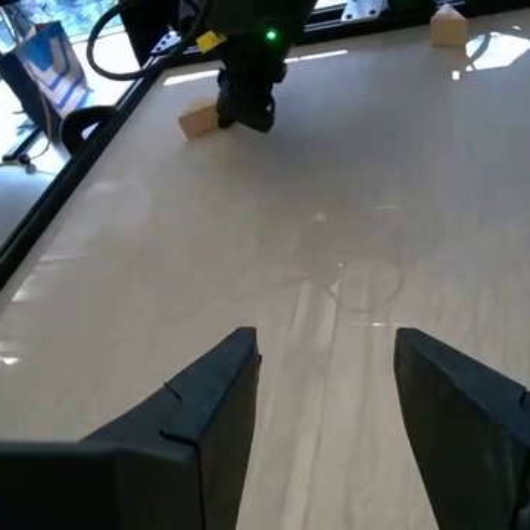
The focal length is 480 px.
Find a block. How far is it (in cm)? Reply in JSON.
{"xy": [449, 22], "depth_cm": 52.2}
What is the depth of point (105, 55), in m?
3.263
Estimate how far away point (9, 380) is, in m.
0.388
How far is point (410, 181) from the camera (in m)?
0.411
